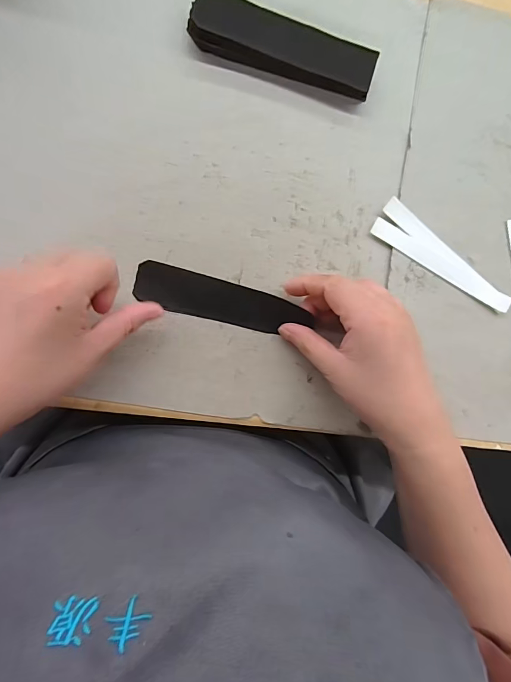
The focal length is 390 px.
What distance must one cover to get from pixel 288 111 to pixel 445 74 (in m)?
0.140

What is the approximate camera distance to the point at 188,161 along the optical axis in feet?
0.980

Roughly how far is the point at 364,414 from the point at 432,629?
11.6cm

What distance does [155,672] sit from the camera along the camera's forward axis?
0.150m

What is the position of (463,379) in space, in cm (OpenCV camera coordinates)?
(18.2, 3.3, 34.0)

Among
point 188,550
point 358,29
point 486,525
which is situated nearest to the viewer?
point 188,550

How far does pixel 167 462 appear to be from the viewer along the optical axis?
0.751 ft

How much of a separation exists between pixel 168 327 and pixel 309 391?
4.93 inches

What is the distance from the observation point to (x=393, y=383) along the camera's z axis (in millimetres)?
251

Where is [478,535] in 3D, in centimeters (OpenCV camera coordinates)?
(15.8, 13.8, 27.5)

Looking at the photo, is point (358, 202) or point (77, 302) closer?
point (77, 302)

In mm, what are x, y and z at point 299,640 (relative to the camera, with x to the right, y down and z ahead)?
(20, 135, 176)

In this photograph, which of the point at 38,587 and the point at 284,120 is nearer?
the point at 38,587

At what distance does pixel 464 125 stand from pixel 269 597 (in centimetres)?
37.9

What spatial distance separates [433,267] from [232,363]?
19.0 cm

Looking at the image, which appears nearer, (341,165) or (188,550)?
(188,550)

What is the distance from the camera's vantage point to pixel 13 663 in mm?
137

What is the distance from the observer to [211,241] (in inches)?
11.98

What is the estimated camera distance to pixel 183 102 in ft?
0.962

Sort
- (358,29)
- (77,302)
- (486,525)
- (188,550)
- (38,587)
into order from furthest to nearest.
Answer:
(358,29), (486,525), (77,302), (188,550), (38,587)

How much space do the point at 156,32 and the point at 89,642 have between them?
369mm

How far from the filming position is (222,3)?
0.919 feet

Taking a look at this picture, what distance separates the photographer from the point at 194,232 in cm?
30.3
